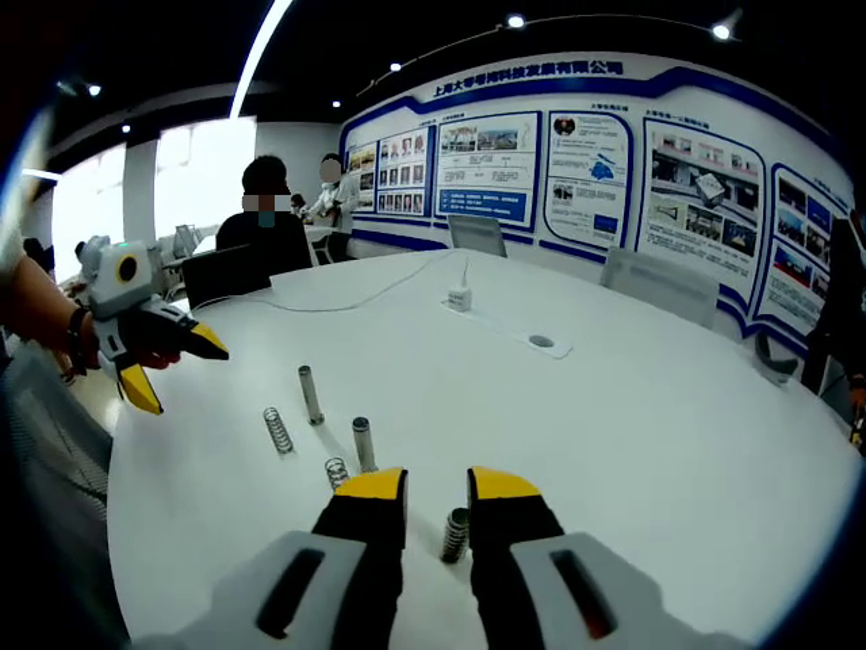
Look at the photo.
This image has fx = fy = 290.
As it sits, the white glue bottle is 3.8 cm tall.
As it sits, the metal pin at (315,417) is 5.6 cm tall.
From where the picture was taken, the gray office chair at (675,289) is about 66.4 cm away.
